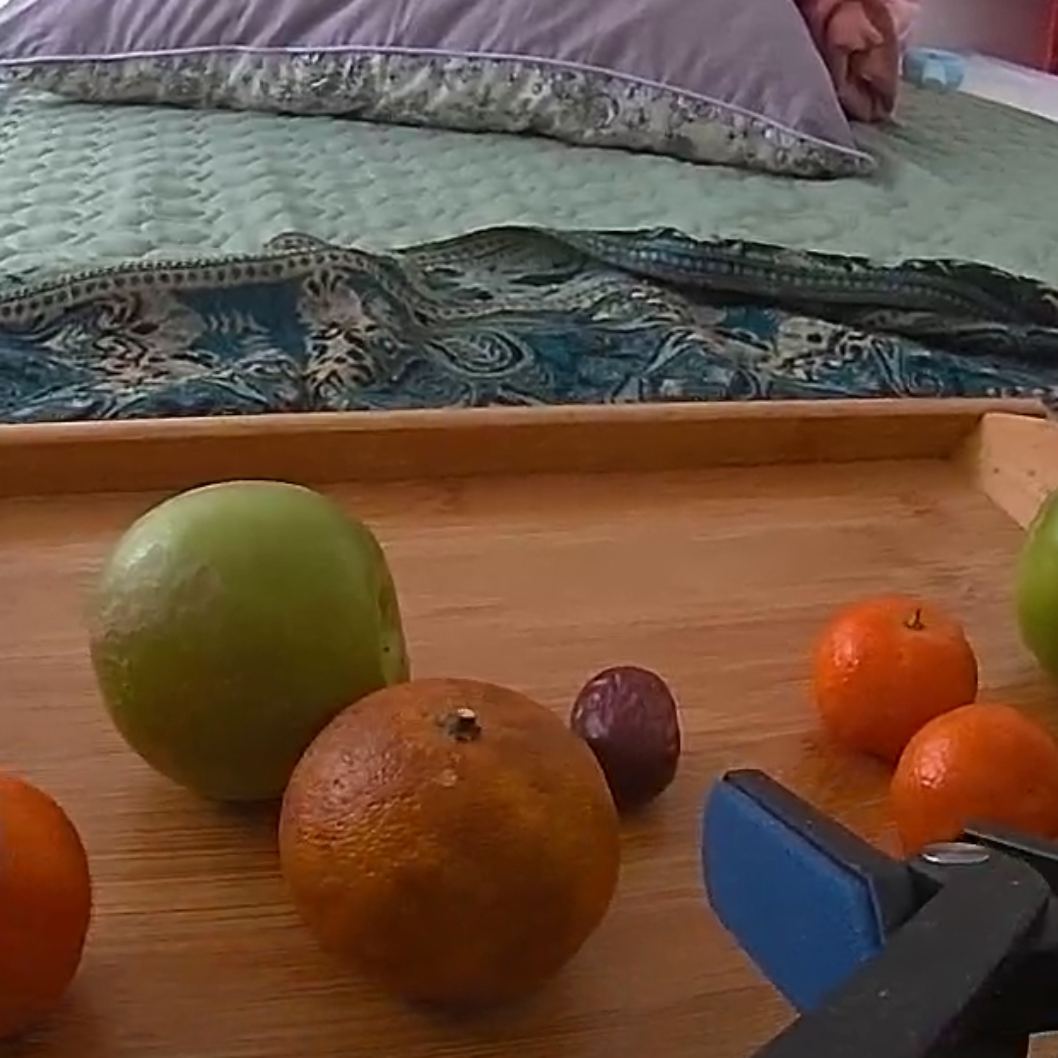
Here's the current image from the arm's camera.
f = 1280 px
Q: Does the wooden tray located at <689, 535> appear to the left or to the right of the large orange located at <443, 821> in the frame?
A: right
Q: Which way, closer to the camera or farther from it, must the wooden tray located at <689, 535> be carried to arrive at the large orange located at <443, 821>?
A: closer
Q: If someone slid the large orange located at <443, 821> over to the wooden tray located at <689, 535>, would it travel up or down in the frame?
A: up
